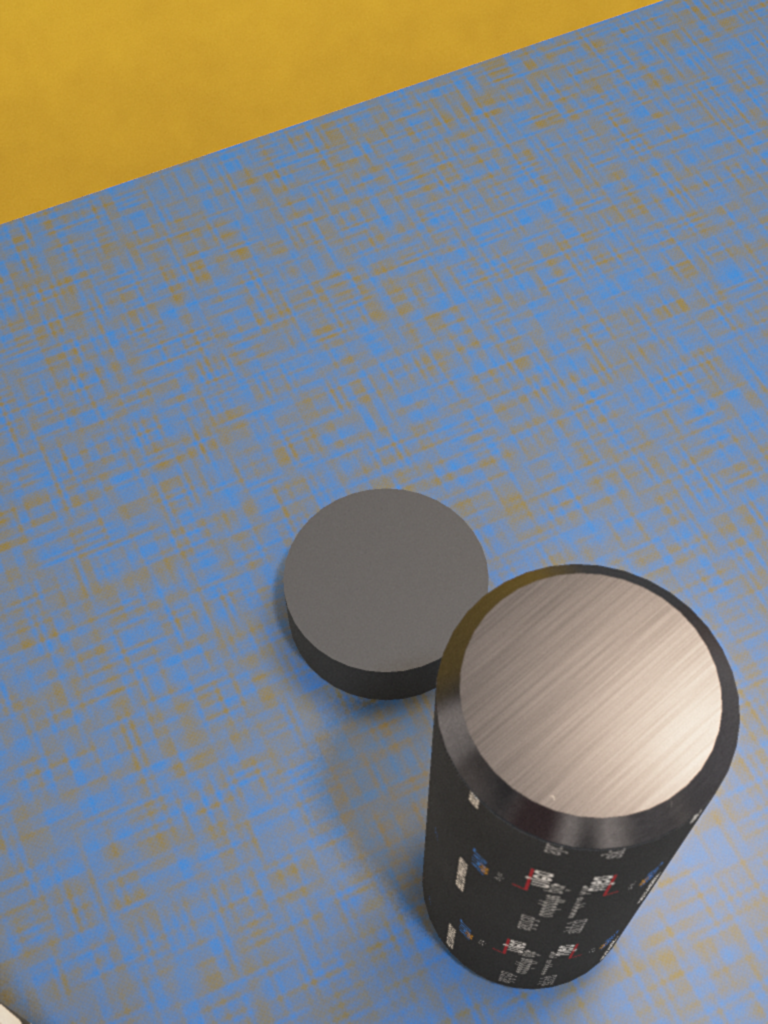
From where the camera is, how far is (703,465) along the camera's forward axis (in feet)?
1.350

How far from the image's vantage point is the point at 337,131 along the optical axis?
1.578 ft

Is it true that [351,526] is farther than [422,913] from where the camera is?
Yes

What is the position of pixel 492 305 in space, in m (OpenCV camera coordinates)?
(0.036, -0.068, 0.442)

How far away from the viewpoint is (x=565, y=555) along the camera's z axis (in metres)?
0.396

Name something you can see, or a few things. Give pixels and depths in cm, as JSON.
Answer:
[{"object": "cap", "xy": [381, 590], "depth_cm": 36.8}]

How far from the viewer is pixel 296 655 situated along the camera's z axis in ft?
1.251

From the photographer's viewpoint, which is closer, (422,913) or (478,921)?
(478,921)

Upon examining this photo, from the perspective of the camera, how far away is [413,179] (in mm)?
470

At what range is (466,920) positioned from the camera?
0.977 ft

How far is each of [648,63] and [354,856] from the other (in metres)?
0.312

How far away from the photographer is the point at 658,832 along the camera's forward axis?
0.224 metres

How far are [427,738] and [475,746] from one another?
14.3 cm

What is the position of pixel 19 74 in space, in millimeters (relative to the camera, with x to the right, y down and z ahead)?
(-145, -174, 535)

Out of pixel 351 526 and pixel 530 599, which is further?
pixel 351 526

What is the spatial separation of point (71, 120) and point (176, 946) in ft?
1.188

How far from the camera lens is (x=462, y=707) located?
0.757 feet

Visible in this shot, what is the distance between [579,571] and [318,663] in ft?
0.456
